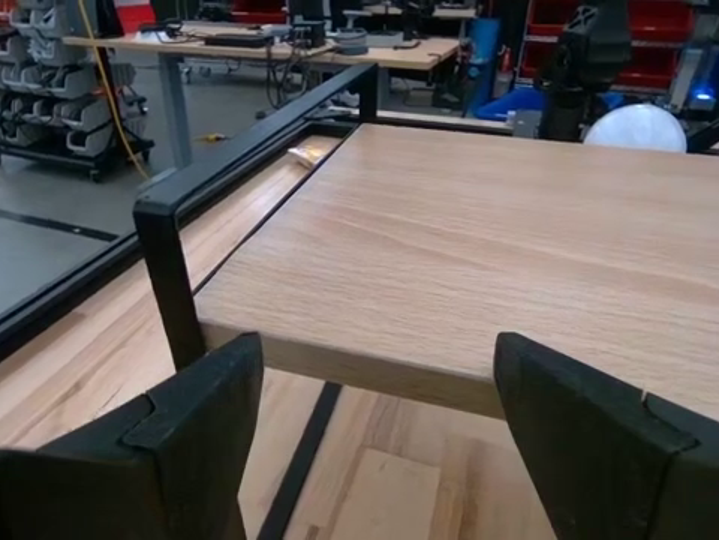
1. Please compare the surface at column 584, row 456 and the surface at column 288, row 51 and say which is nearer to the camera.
the surface at column 584, row 456
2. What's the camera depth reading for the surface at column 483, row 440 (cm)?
approximately 27.7 cm
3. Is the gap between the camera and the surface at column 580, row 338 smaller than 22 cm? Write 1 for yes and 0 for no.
1
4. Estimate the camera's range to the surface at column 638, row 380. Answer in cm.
approximately 12.4 cm
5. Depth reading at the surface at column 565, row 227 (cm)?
approximately 19.1 cm
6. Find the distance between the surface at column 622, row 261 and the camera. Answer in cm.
approximately 17.2 cm
